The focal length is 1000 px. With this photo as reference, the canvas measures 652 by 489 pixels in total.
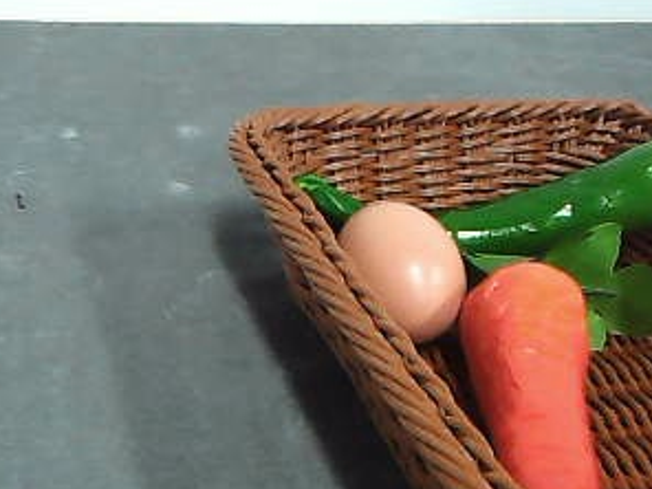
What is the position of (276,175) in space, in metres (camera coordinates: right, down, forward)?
(-0.018, -0.025, 0.365)

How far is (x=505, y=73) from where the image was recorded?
703 millimetres

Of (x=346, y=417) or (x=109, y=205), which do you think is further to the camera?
(x=109, y=205)

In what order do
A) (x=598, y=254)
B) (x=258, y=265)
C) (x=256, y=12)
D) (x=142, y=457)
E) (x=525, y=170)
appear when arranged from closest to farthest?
(x=142, y=457), (x=598, y=254), (x=258, y=265), (x=525, y=170), (x=256, y=12)

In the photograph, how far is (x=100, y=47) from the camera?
0.667m

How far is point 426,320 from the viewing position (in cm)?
34.8

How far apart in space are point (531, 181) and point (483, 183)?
0.075ft

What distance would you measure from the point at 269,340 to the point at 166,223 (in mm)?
101

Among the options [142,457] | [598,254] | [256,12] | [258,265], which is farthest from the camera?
[256,12]

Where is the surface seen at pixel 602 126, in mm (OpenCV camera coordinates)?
(119, -51, 465)

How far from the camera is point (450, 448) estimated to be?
9.36 inches

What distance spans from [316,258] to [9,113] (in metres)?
0.304

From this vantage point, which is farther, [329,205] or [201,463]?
[329,205]

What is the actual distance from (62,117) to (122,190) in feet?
0.325

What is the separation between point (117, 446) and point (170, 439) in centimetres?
1.8

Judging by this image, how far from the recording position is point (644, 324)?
0.377 meters

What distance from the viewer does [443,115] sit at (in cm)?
44.4

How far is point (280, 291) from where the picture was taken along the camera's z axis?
1.370 feet

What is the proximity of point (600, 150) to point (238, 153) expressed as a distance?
17.2 centimetres

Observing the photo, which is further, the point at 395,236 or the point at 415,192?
the point at 415,192

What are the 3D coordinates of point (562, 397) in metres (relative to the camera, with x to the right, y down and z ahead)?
(0.068, 0.045, 0.300)

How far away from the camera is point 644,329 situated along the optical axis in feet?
1.241

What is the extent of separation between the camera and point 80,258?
42.1 centimetres
